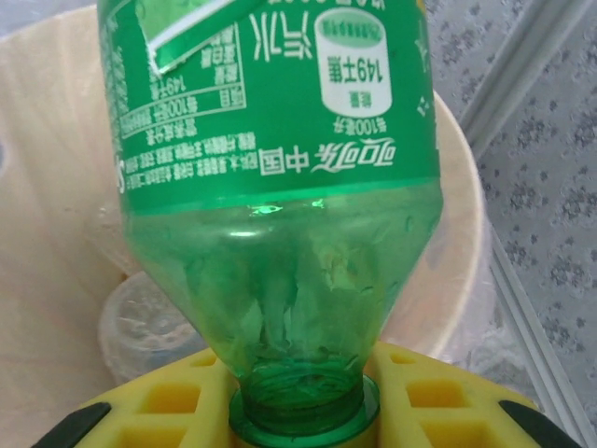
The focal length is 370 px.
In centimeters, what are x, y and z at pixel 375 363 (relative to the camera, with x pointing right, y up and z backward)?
(1.6, -3.0, -7.8)

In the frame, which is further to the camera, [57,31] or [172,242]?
[57,31]

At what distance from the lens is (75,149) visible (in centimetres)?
24.5

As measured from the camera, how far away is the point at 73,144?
0.797ft

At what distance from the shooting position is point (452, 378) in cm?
7.0

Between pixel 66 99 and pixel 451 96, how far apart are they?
0.481 meters

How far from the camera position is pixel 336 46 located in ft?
0.174

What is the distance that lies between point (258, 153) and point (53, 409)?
0.720 ft

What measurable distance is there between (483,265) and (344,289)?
101 millimetres

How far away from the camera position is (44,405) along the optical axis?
19.0 cm

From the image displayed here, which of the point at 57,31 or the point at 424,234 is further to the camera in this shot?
the point at 57,31

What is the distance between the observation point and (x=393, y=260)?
2.47 inches

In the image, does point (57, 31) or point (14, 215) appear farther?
point (14, 215)

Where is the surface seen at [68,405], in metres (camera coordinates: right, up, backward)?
(-0.132, -0.103, -0.206)

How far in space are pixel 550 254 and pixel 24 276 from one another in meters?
0.550

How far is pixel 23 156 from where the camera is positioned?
0.217m

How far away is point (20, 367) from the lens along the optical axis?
190 millimetres

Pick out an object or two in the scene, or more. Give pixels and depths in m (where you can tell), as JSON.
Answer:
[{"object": "green see-through plastic bottle", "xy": [279, 186]}, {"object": "grey metal bar", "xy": [521, 65], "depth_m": 0.456}, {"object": "big round cream plastic bin", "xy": [51, 140], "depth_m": 0.230}, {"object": "clear plastic bottle", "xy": [149, 321]}]
